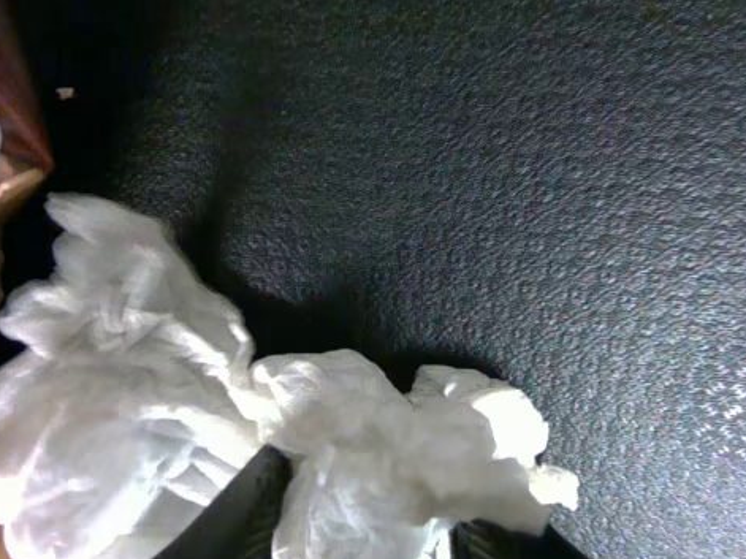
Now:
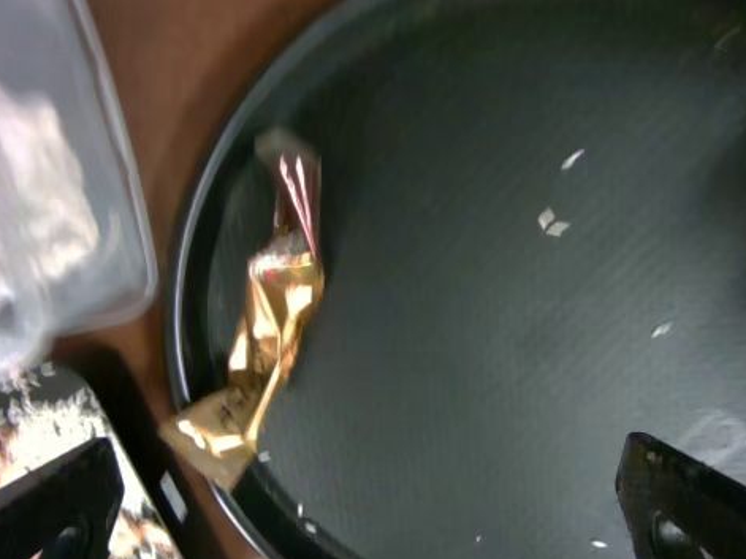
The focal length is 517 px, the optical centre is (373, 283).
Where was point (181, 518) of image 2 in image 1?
out of view
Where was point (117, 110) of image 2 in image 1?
out of view
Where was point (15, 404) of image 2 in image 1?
out of view
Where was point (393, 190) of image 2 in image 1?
out of view
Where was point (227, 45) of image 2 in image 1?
out of view
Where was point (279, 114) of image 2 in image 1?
out of view
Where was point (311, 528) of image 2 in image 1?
out of view
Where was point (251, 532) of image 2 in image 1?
out of view
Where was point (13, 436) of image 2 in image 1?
out of view
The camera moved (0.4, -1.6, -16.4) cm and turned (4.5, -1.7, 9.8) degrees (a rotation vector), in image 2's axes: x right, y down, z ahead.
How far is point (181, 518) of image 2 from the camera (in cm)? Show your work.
Same point in image 1: out of view, so can't triangulate
Depth by eye ~ 29.0 cm
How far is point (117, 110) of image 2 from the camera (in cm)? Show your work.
Same point in image 1: out of view, so can't triangulate
Depth by eye ~ 24.9 cm
